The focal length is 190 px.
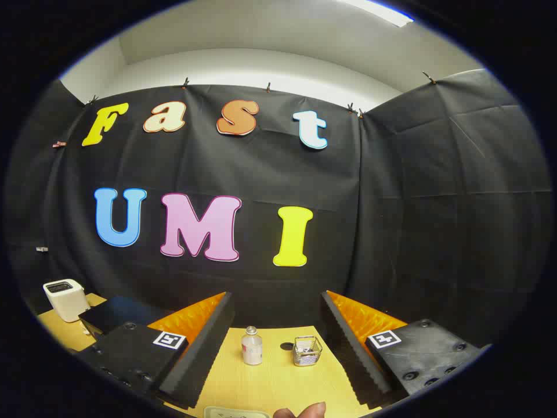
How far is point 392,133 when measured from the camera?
2.374 ft

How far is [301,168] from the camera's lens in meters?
0.86

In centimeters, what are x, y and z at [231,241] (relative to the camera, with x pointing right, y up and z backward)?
(-20.1, -15.9, -77.9)

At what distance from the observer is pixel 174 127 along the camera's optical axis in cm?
77.4

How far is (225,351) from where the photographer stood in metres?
0.46

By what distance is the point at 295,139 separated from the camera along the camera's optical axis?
853mm

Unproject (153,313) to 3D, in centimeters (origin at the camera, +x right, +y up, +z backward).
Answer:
(-62.2, -58.8, -64.8)

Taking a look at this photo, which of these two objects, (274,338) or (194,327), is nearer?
(194,327)

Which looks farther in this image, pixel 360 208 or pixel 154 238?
pixel 360 208

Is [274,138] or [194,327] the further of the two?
[274,138]

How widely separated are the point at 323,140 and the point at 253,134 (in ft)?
1.12

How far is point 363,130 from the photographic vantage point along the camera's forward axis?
90.5 centimetres

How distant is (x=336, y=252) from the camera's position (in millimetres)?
868

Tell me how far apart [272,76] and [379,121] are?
68.1 centimetres

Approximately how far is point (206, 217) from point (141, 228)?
32.7cm

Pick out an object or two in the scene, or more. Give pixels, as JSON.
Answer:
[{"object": "pale wooden desk", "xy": [271, 381]}, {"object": "small wire basket", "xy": [307, 351]}, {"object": "small clear bottle", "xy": [252, 345]}]

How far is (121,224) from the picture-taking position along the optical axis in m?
0.67

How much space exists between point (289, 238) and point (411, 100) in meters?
0.94
